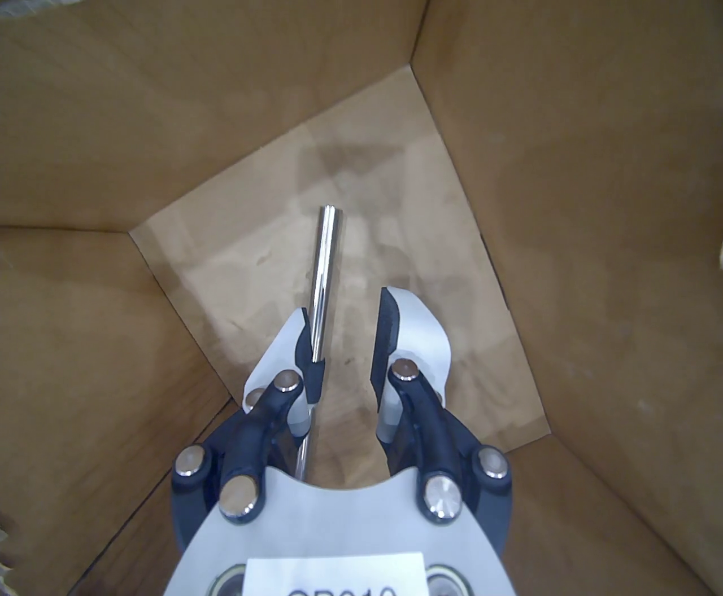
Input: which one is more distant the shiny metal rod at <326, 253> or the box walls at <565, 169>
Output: the shiny metal rod
